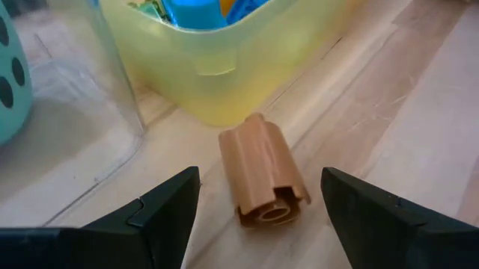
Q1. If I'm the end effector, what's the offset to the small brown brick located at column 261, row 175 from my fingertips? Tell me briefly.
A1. 2 millimetres left, 8 millimetres up and 11 millimetres back.

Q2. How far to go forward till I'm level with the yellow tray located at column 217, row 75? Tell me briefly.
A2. Around 27 millimetres forward.

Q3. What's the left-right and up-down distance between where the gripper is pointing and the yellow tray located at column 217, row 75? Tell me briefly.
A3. It needs 22 millimetres left and 43 millimetres up.

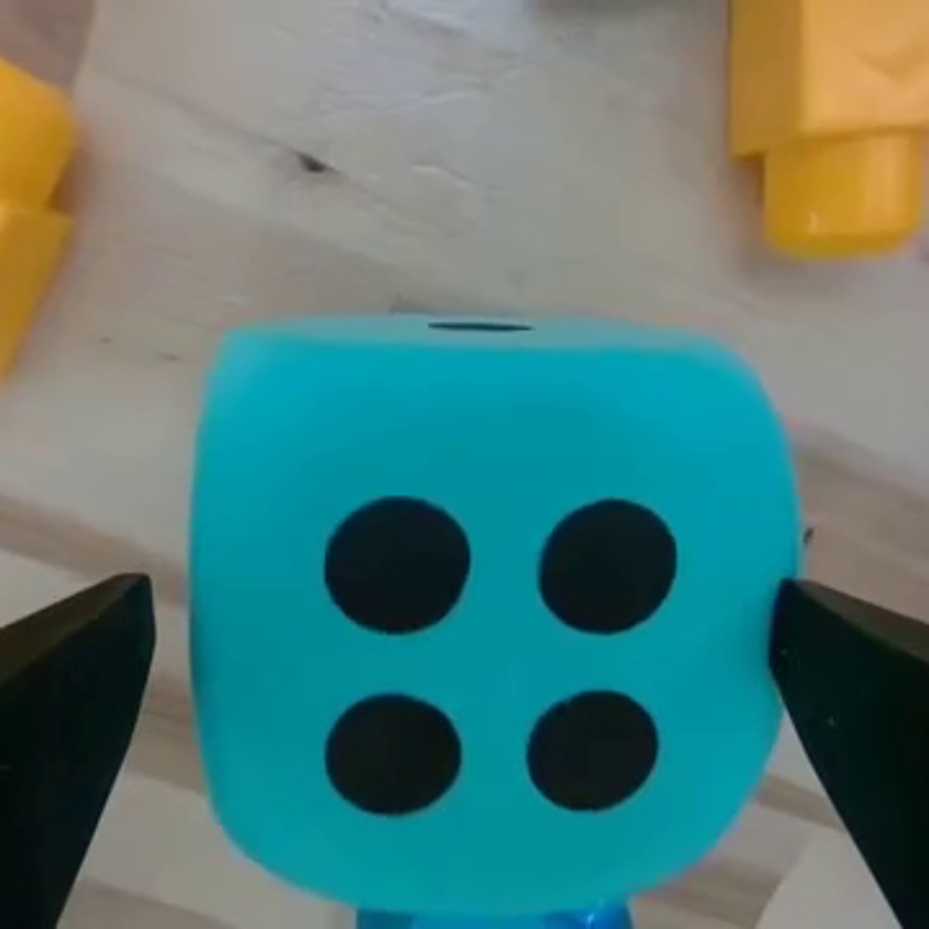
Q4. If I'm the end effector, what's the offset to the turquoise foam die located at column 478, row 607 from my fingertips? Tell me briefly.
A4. 0 millimetres right, 4 millimetres up and 6 millimetres back.

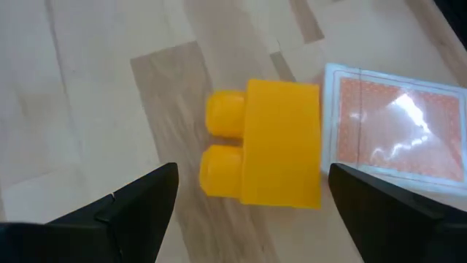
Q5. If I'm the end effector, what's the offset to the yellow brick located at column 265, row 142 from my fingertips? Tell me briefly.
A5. 5 millimetres right, 10 millimetres up and 14 millimetres forward.

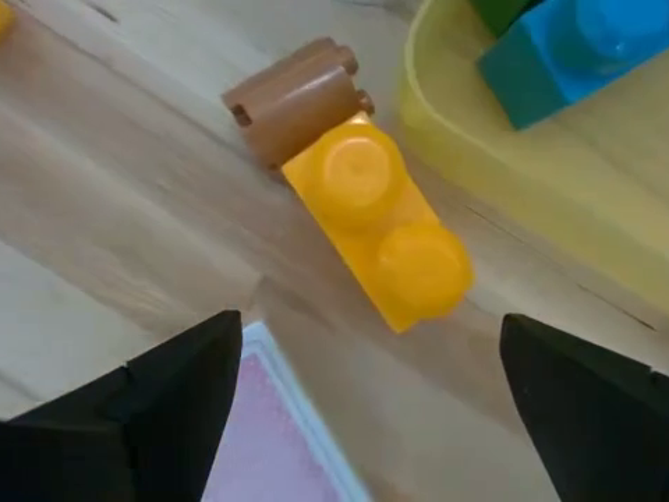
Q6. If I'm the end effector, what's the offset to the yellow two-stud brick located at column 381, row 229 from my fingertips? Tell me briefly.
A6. 4 millimetres right, 17 millimetres up and 27 millimetres forward.

